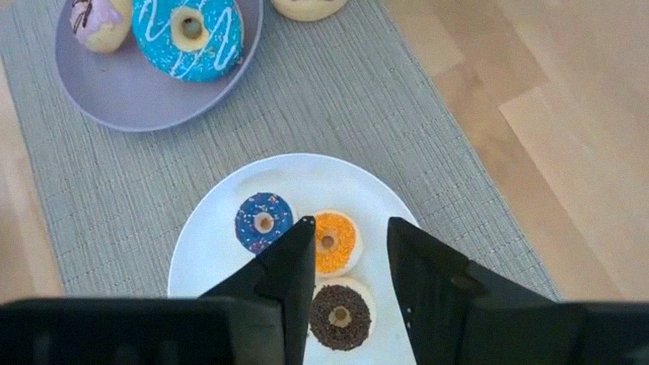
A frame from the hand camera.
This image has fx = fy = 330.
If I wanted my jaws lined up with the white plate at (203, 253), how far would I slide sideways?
It's 10.7 cm to the left.

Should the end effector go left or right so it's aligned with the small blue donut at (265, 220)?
Left!

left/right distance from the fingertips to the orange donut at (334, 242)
0.3 cm to the left.

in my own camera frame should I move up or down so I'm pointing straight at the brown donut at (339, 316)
Down, in the camera frame.

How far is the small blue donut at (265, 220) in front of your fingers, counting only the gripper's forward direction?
12.7 cm in the pointing direction.

